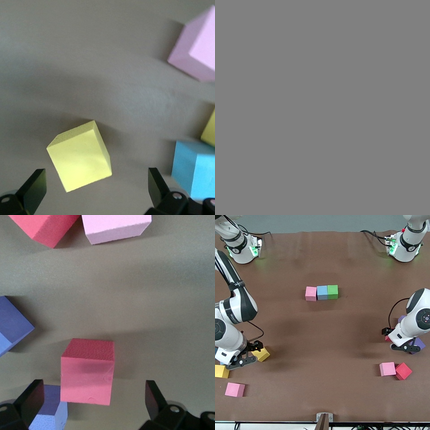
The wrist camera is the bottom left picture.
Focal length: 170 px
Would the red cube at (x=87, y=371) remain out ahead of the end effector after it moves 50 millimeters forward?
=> no
